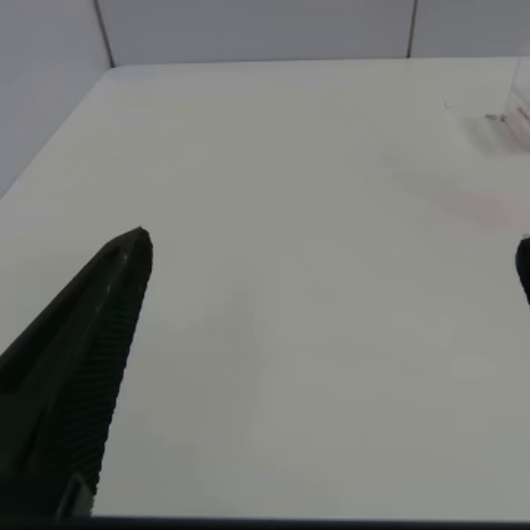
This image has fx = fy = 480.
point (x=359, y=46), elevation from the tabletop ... 1.5 centimetres
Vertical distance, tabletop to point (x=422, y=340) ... 0.0 centimetres
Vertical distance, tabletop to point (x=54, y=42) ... 7.2 centimetres
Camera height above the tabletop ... 23.0 centimetres
